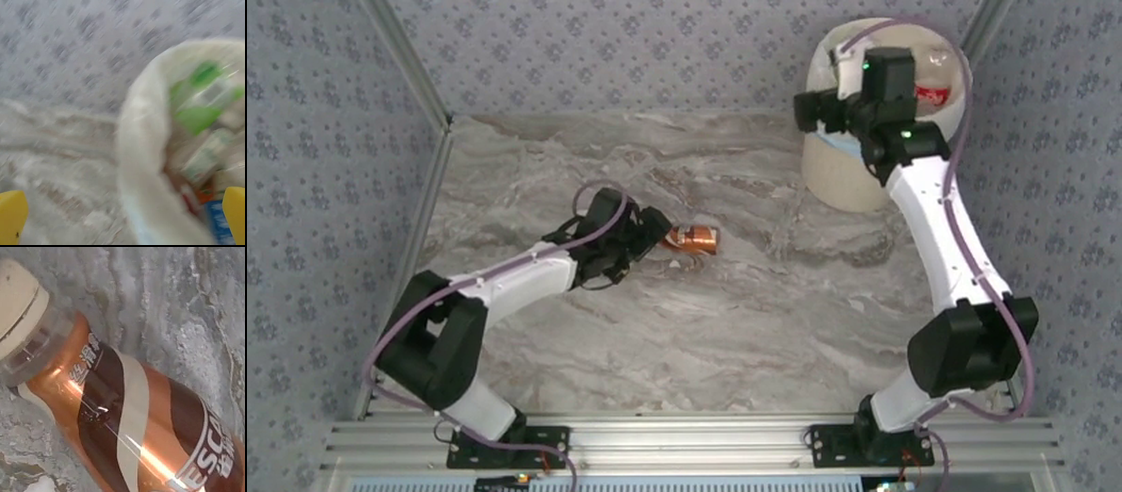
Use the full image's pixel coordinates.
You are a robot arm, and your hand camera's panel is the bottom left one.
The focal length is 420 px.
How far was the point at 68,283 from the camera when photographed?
0.176 metres

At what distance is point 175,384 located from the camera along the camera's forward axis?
0.528ft

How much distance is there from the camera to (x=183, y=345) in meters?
0.233

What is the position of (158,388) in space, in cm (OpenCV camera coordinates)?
(1.2, 0.7, 15.3)

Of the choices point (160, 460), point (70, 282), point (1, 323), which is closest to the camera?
point (1, 323)

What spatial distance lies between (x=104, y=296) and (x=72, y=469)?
0.260ft

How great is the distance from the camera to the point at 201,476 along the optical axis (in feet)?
0.510

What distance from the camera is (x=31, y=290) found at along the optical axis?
0.127 meters

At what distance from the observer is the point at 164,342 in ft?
0.729

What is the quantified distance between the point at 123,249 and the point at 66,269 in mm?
34

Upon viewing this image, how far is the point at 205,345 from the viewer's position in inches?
9.70

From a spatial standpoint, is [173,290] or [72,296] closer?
[72,296]

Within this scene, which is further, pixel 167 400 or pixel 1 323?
pixel 167 400

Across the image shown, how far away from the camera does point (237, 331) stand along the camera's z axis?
268 mm

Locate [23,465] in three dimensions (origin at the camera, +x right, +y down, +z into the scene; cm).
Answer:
(-4.1, 4.0, 16.8)

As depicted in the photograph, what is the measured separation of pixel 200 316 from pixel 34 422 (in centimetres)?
11.8

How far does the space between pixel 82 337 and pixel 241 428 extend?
180mm
